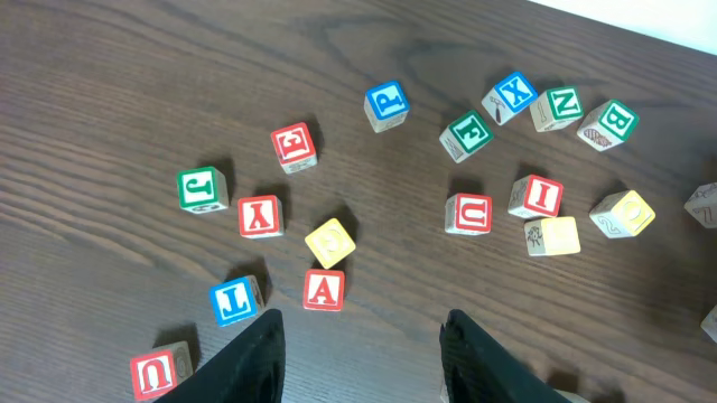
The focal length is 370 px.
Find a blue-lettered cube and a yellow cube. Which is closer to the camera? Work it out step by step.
Blue-lettered cube: pixel (511, 95), depth ~ 31.6 cm
Yellow cube: pixel (329, 242), depth ~ 28.6 cm
Comparison: 28.6 < 31.6
Closer to the camera: yellow cube
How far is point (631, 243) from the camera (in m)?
0.332
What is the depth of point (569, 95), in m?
0.319
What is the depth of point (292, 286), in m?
0.308
